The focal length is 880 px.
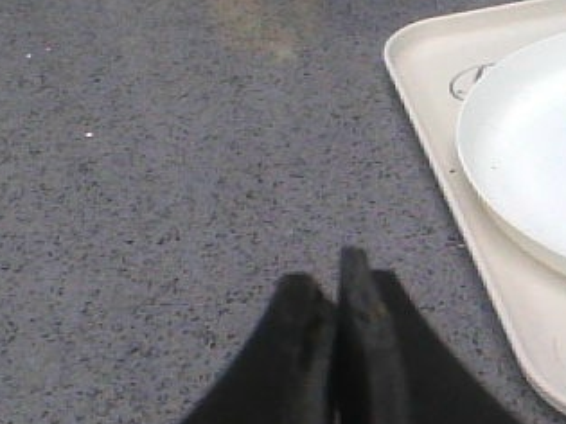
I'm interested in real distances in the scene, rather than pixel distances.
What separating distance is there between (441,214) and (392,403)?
289 millimetres

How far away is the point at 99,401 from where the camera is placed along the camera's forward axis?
32.1 cm

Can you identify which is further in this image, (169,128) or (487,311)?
(169,128)

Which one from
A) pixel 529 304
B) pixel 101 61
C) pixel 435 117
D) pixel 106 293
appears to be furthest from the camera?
pixel 101 61

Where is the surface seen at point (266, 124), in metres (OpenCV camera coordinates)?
(-0.008, -0.043, 0.436)

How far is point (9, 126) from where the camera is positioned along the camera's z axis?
0.468 metres

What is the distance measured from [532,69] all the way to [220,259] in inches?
7.03

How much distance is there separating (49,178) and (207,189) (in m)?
0.080

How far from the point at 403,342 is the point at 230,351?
238mm

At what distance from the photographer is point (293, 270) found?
14.01 inches

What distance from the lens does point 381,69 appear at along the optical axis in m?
0.463

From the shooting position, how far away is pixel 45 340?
347mm

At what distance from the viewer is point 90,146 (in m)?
0.443

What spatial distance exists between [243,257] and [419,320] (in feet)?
0.868

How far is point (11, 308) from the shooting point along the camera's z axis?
0.364 meters

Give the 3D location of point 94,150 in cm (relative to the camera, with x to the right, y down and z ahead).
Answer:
(-9.3, -3.1, 44.0)

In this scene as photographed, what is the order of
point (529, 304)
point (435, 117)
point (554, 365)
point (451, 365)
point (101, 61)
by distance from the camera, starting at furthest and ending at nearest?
point (101, 61) > point (435, 117) > point (529, 304) > point (554, 365) > point (451, 365)

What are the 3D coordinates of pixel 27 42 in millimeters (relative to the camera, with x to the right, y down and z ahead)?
(-155, -103, 539)

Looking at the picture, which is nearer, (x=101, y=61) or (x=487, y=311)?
(x=487, y=311)

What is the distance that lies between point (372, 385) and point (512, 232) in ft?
0.848

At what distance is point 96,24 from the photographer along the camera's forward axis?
54.7 cm

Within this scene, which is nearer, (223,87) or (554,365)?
(554,365)

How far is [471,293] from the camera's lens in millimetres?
334
